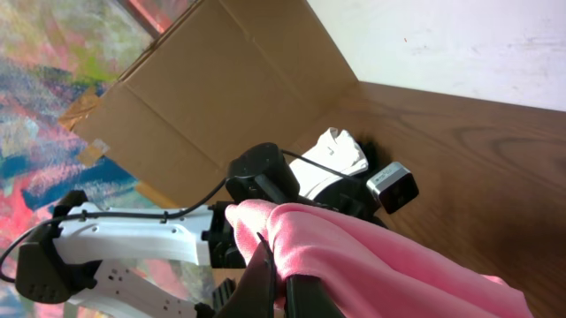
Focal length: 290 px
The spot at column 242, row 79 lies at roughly 96.3 centimeters from the camera.
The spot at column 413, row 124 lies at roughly 72.6 centimeters from the camera.
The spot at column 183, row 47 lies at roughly 87.8 centimeters from the camera.
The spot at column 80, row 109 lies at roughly 89.6 centimeters from the camera.
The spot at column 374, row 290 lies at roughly 8.0 centimeters from the camera.
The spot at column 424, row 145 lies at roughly 65.7 centimeters from the camera.
